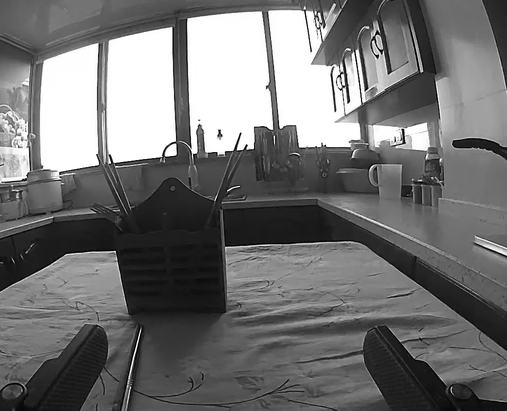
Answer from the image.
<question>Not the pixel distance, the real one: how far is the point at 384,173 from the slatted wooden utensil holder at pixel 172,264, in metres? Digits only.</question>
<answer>1.182</answer>
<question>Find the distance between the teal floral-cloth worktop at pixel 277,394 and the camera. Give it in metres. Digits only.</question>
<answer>0.222</answer>
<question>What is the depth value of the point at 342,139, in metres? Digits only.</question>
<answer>2.146</answer>
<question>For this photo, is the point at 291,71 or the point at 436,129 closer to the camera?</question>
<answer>point at 436,129</answer>
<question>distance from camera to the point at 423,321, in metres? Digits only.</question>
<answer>0.313</answer>
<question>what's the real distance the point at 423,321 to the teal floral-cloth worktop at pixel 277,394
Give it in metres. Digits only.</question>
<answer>0.210</answer>
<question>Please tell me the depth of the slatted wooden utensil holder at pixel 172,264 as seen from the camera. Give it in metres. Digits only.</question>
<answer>0.387</answer>
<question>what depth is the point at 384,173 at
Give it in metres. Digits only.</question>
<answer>1.311</answer>
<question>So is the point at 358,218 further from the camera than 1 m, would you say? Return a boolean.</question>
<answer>false</answer>
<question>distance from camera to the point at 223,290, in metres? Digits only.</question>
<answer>0.395</answer>
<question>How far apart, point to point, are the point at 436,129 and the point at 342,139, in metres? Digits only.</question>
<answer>0.965</answer>
